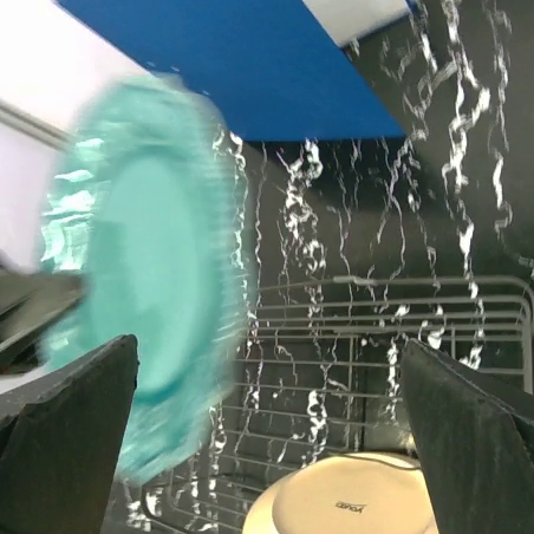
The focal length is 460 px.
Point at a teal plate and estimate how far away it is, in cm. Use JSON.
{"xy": [139, 217], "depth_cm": 25.2}
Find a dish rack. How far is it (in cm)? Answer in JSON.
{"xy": [316, 396], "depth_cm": 54.8}
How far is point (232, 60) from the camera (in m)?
0.50
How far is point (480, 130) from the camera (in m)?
0.50
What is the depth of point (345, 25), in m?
0.61
